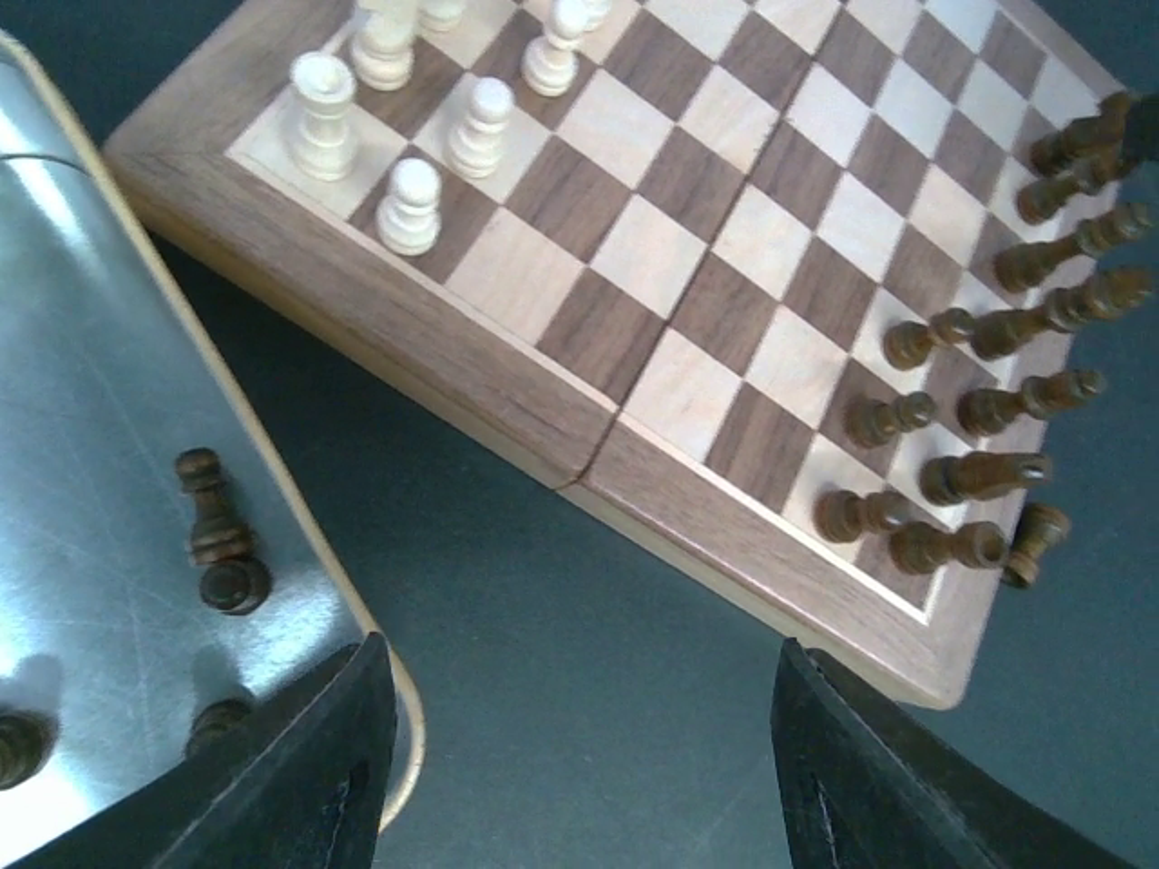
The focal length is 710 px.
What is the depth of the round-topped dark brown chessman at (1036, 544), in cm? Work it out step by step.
Actual size ≈ 3.2 cm
Edge pixels: (1021, 587), (1051, 507)
Size in the image = √((1051 - 1021)² + (587 - 507)²) = 85 px
Distance = focal length · actual size / size in the image = 710 · 3.2 / 85 = 26.7 cm
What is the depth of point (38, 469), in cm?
17.1
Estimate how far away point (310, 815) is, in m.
0.071
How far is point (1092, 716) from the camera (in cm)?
27.2
